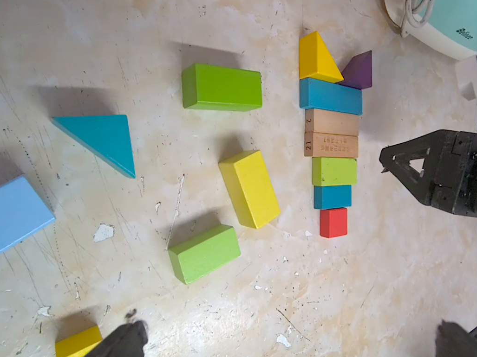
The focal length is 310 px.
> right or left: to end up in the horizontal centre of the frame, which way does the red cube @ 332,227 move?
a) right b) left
b
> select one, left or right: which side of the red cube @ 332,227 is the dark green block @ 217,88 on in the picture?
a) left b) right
a
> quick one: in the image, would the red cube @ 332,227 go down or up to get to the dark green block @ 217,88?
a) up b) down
a
